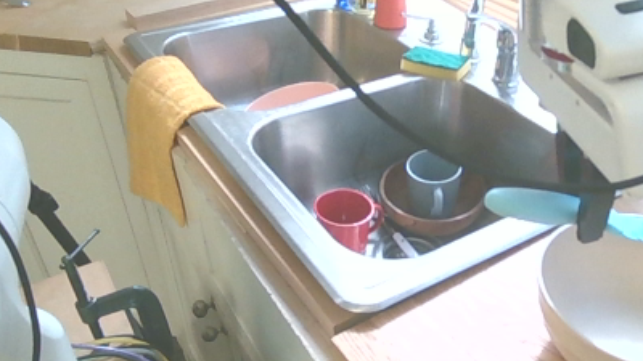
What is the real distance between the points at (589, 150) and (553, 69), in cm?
7.2
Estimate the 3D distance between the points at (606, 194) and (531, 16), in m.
0.149
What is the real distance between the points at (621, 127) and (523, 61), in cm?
18.1
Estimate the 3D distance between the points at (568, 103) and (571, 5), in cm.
9.0
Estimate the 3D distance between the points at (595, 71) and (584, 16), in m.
0.035
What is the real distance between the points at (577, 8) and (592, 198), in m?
0.156
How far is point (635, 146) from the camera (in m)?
0.357
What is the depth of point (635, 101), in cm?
34.9
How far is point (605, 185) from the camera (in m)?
0.459
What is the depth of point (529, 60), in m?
0.505
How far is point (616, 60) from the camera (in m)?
0.340
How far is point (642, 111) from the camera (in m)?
0.350
